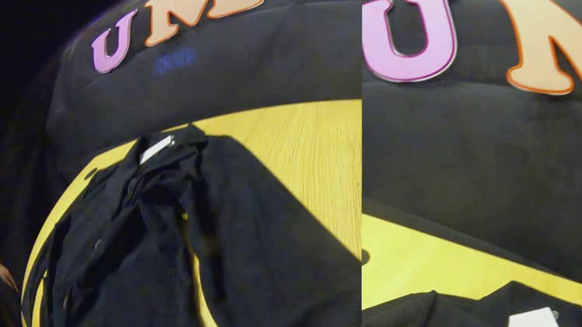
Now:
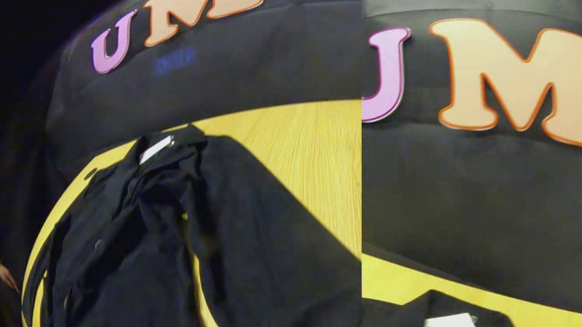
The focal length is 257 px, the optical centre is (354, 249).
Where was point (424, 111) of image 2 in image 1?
[484, 70]
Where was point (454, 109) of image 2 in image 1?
[524, 70]
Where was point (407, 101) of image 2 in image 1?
[461, 59]
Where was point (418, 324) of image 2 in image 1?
[504, 324]
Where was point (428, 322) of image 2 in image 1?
[512, 321]
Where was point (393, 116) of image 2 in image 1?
[446, 75]
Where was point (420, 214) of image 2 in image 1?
[484, 187]
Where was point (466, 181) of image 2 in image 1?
[533, 151]
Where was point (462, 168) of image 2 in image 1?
[529, 137]
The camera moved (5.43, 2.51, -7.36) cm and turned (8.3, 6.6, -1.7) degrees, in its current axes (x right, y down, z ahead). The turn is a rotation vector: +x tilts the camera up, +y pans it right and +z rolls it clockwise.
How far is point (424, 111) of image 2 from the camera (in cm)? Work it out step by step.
Match in image 1: (484, 70)
Lens distortion: too large to triangulate
Depth by eye ≈ 45.6 cm
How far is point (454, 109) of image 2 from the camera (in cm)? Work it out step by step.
Match in image 1: (524, 70)
Lens distortion: too large to triangulate
Depth by eye ≈ 42.1 cm
